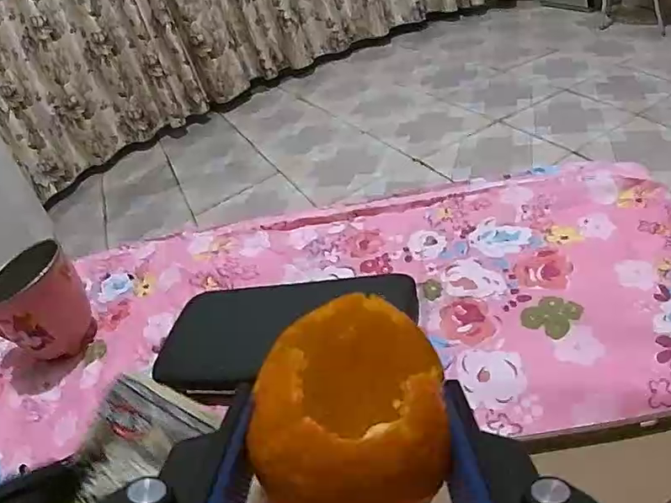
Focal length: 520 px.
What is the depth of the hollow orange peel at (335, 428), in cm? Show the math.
Physical size ≈ 4.4 cm
Edge pixels: (252, 469), (444, 375)
Size in pixels = sqrt((444 - 252)^2 + (469 - 375)^2) = 214 px
Depth = focal length * physical size / size in pixels = 520 * 4.4 / 214 = 10.7 cm
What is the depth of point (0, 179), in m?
1.453
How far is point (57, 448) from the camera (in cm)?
27.6
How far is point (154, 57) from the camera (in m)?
1.974
